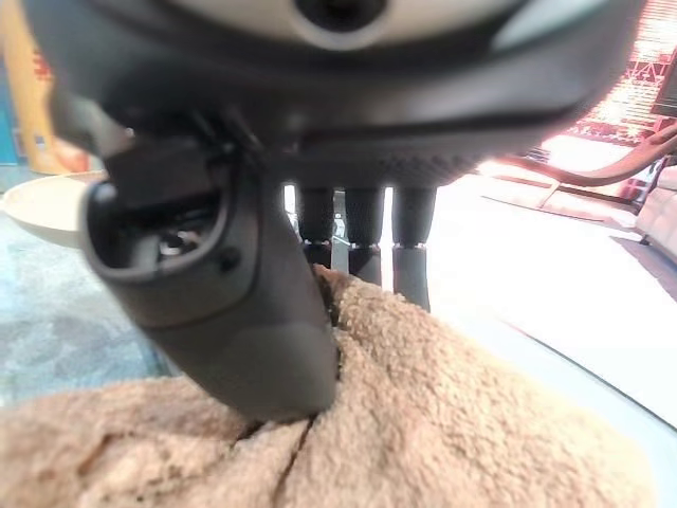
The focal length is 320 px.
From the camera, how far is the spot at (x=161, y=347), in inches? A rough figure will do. 2
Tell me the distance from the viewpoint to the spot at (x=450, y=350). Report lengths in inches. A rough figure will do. 3
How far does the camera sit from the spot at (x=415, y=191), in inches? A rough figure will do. 4
